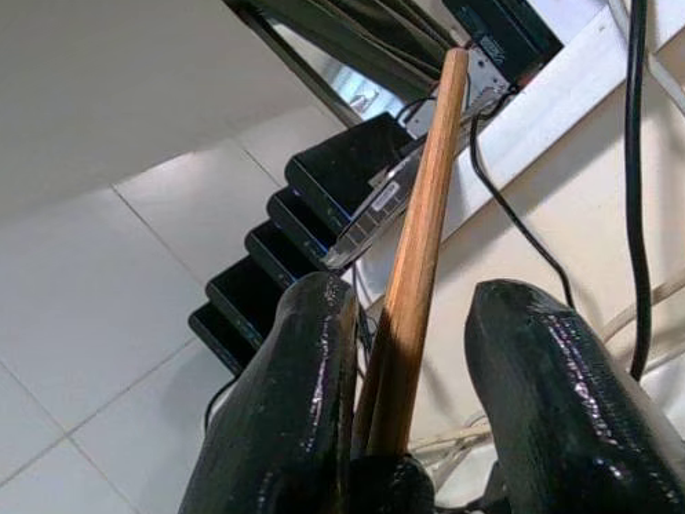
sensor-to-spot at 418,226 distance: 11.9cm
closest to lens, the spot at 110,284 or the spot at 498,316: the spot at 498,316
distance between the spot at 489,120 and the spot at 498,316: 28.3cm
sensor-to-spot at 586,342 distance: 7.0cm
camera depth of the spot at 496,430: 8.5cm
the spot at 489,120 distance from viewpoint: 34.2cm
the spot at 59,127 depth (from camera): 87.7cm
